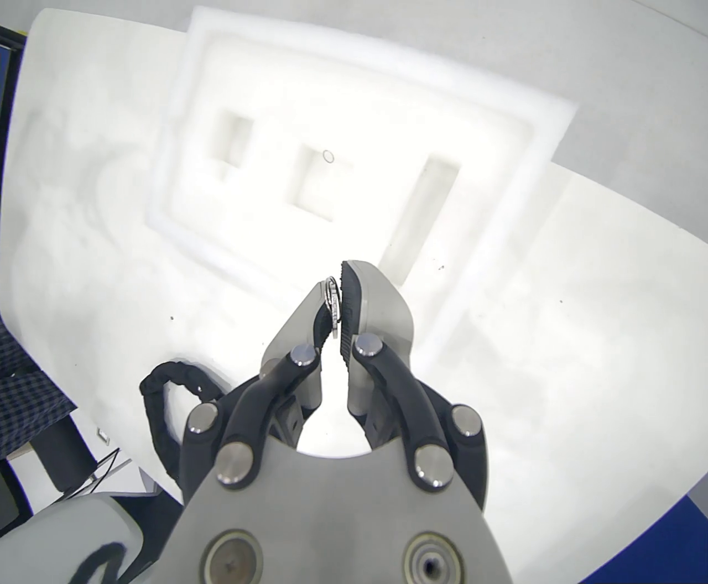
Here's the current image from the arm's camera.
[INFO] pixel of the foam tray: [355, 109]
